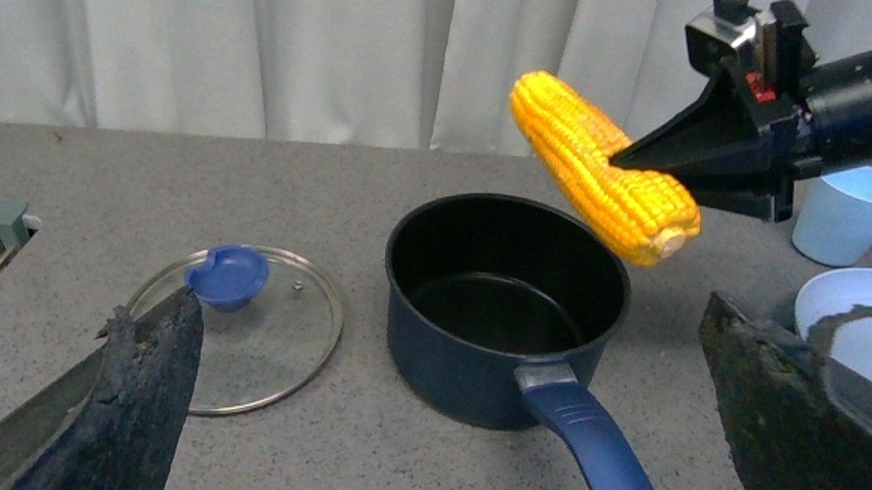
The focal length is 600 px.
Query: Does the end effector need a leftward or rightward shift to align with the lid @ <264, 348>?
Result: Left, no doubt.
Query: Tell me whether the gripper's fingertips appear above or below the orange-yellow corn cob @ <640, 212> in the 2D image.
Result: In the 2D image, the gripper's fingertips are below the orange-yellow corn cob @ <640, 212>.
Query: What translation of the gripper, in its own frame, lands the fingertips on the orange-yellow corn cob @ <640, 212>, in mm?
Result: In the gripper frame, the offset from the fingertips to the orange-yellow corn cob @ <640, 212> is 114 mm right, 83 mm down and 174 mm forward.
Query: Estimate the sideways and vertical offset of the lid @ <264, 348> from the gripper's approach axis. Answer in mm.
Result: The alignment correction needed for the lid @ <264, 348> in the gripper frame is 105 mm left and 252 mm down.
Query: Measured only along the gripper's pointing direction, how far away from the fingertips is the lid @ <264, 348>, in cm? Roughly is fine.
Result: The lid @ <264, 348>: 26 cm.
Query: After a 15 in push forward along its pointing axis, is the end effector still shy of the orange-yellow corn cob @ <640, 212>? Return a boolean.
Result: False
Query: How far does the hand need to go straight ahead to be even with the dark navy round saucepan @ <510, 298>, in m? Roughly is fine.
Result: 0.31 m more.
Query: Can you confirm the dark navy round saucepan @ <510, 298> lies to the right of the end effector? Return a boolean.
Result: True
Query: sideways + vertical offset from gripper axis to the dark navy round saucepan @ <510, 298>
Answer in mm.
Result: It's 90 mm right and 253 mm down in the gripper's frame.
